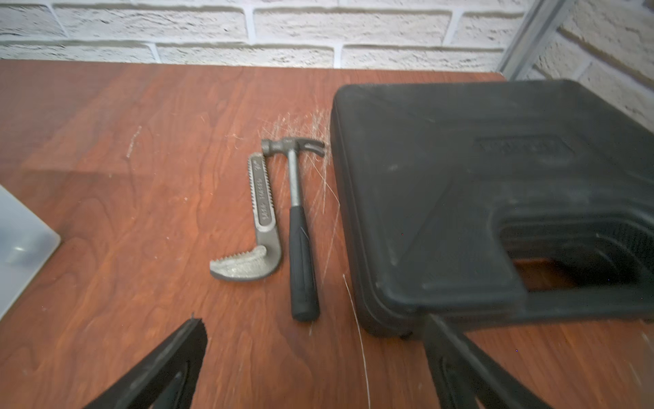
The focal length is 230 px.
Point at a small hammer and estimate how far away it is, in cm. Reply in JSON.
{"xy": [305, 308], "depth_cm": 13.9}
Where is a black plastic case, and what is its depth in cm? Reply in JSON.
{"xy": [484, 173], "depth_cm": 14.3}
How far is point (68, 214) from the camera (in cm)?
19.9
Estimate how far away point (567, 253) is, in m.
0.151
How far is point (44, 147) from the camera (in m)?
0.254
